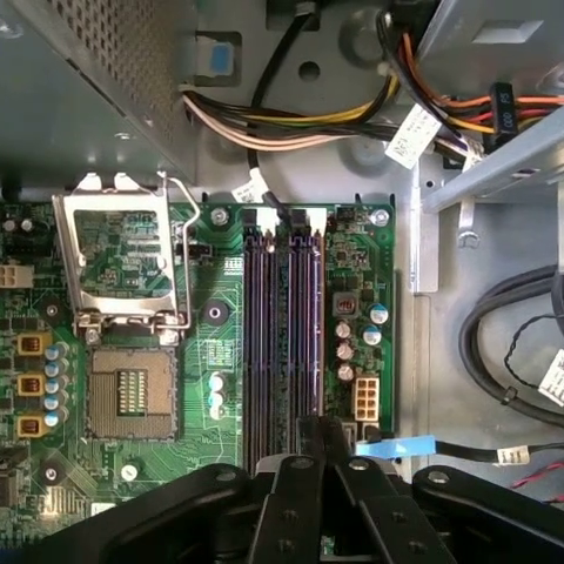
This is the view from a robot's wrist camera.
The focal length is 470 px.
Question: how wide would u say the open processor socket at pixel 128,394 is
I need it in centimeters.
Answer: It measures about 4.0 cm.

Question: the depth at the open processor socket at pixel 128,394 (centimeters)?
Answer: The open processor socket at pixel 128,394 sits about 21.1 cm away.

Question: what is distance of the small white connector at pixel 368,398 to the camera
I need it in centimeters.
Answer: I'd say 20.0 cm.

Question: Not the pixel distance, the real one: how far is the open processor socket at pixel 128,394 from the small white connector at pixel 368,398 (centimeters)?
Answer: Best guess: 10.8 cm.

